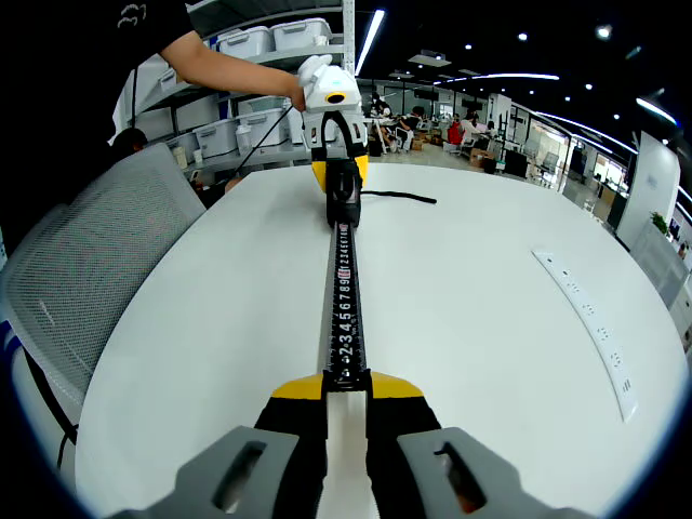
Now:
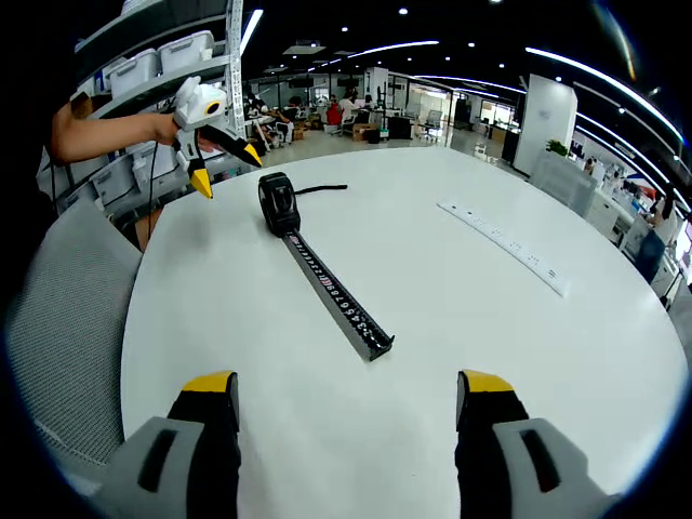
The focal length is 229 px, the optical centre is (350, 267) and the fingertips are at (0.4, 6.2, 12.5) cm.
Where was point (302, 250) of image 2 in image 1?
[343, 238]
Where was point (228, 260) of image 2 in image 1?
[274, 240]
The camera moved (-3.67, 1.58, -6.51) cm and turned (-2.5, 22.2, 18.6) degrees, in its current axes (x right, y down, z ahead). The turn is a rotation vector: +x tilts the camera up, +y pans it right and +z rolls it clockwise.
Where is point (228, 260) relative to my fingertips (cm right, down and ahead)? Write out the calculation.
Match in image 1: (274, 240)
Lens distortion: too large to triangulate
Depth by eye ≈ 29.4 cm
Right of the camera ≈ -17.5 cm
Down from the camera ≈ -1.1 cm
Offset = (right, down, depth) - fingertips = (-17.5, -1.1, 29.4) - (0.4, 6.2, 12.5) = (-17.9, -7.3, 16.9) cm
Would the fingertips close on that exact spot? no
